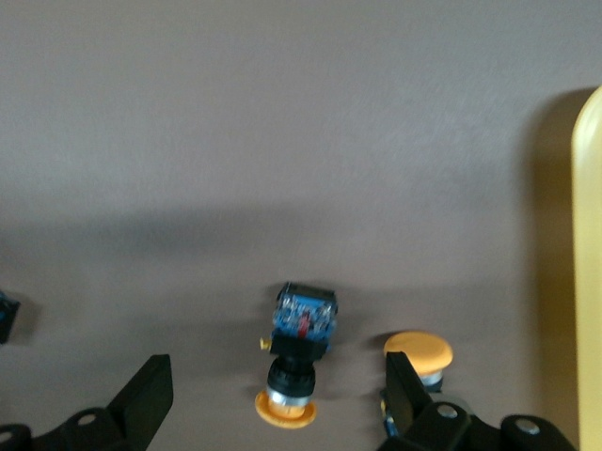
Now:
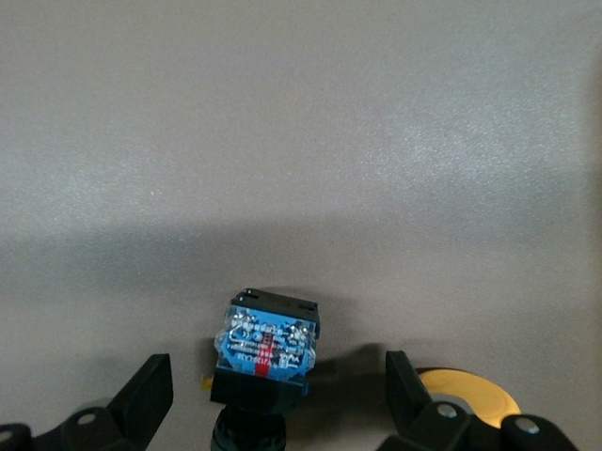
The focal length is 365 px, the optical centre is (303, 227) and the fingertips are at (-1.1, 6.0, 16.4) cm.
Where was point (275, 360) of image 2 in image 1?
[311, 328]
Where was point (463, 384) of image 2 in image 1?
[419, 340]
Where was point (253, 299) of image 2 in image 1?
[295, 289]
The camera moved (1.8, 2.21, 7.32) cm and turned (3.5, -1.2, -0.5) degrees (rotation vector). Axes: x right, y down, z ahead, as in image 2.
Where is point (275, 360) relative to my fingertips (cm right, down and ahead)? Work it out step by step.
Match in image 1: (311, 328)
Lens distortion: small
Without the rotation = (311, 328) rotated by (-3.5, 1.2, 0.5) degrees = (318, 353)
Shift in x = 318 - 275 = 43 px
Pixels from centre = 318 - 303 = 15 px
Depth = (focal length * move right - pixels from centre * move ahead) / shift = (365 * 1.8 - 15 * 7.32) / 43 = (657 - 109.8) / 43 = 547.2 / 43 = 12.7 cm
Right of the camera = (x - centre x) * depth / focal length = (275 - 303) * 12.7 / 365 = -1.0 cm
Down from the camera = (y - centre y) * depth / focal length = (360 - 227) * 12.7 / 365 = 4.6 cm
Offset = (right, down, depth) - fingertips = (-1.0, 4.6, 12.7) - (-1.1, 6.0, 16.4) = (0.1, -1.4, -3.7) cm
Is that point where the fingertips would close? maybe
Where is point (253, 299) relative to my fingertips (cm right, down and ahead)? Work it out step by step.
Match in image 1: (295, 289)
Lens distortion: small
Without the rotation = (295, 289) rotated by (-3.5, 1.2, 0.5) degrees = (302, 312)
Shift in x = 302 - 253 = 49 px
Pixels from centre = 302 - 303 = -1 px
Depth = (focal length * move right - pixels from centre * move ahead) / shift = (365 * 1.8 - (-1) * 7.32) / 49 = (657 - (-7.32)) / 49 = 664.32 / 49 = 13.6 cm
Right of the camera = (x - centre x) * depth / focal length = (253 - 303) * 13.6 / 365 = -1.9 cm
Down from the camera = (y - centre y) * depth / focal length = (299 - 227) * 13.6 / 365 = 2.7 cm
Offset = (right, down, depth) - fingertips = (-1.9, 2.7, 13.6) - (-1.1, 6.0, 16.4) = (-0.8, -3.3, -2.8) cm
Is that point where the fingertips would close? no
